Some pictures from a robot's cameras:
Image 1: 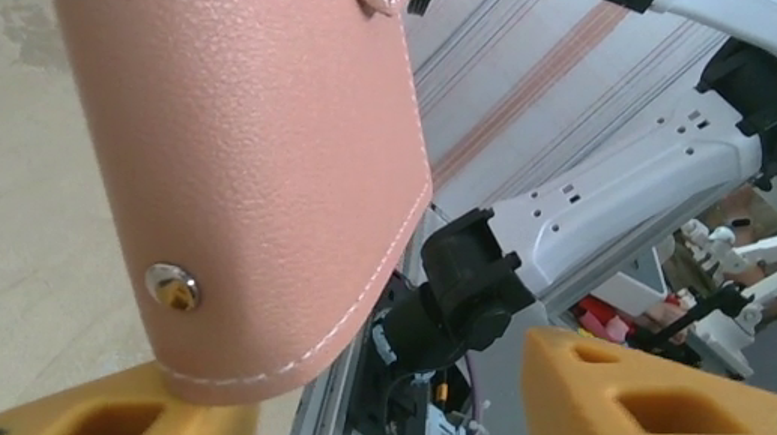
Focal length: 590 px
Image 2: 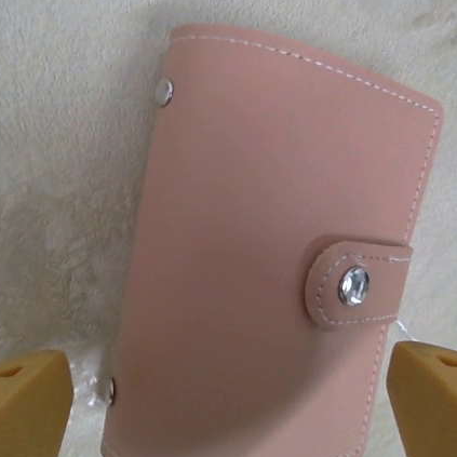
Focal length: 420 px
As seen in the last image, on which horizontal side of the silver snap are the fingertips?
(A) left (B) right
(A) left
